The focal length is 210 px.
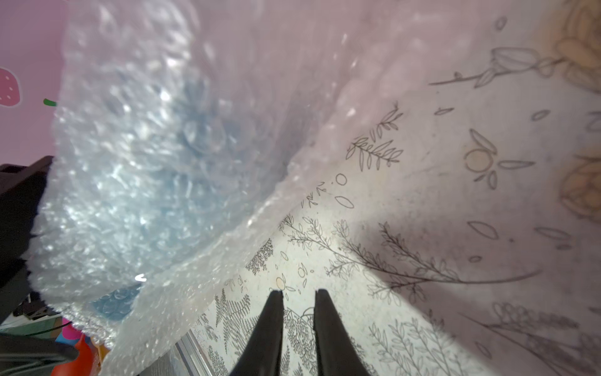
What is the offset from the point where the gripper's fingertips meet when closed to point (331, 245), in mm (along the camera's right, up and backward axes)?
(19, 18, -26)

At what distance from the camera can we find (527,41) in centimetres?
6.4

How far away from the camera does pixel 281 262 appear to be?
15.2 cm

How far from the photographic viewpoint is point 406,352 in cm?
10.1

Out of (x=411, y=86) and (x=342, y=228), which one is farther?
(x=342, y=228)

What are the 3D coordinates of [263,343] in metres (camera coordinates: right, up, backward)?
(-0.010, -0.046, -0.066)

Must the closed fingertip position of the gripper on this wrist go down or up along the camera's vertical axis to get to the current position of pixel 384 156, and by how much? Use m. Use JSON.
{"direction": "up", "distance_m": 0.062}

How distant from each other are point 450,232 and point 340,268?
58 mm

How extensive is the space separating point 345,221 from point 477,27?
87mm

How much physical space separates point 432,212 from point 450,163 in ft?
0.063

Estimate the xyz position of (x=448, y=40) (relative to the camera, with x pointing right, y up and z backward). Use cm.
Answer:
(5.5, 4.8, -7.6)

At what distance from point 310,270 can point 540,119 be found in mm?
119

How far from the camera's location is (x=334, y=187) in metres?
0.115

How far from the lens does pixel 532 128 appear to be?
0.216ft

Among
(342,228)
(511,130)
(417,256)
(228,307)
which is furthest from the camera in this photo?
(228,307)

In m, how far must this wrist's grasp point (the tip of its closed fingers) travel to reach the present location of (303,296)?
0.051

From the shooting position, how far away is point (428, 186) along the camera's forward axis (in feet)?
0.281

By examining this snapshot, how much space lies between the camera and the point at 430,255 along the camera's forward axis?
0.290ft

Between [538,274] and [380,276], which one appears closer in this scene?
[538,274]

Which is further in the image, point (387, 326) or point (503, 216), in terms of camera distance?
point (387, 326)

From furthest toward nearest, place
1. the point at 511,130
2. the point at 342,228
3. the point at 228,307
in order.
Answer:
the point at 228,307 > the point at 342,228 > the point at 511,130

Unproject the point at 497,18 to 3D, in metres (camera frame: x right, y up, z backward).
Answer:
(0.065, 0.050, -0.067)

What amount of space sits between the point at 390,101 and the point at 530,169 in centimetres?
5.0

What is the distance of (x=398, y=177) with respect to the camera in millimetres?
93

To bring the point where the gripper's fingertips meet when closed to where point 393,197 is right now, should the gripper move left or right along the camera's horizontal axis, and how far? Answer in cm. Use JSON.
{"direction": "right", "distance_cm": 4.3}

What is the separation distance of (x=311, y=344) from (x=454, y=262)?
108 millimetres

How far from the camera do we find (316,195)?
0.124 m
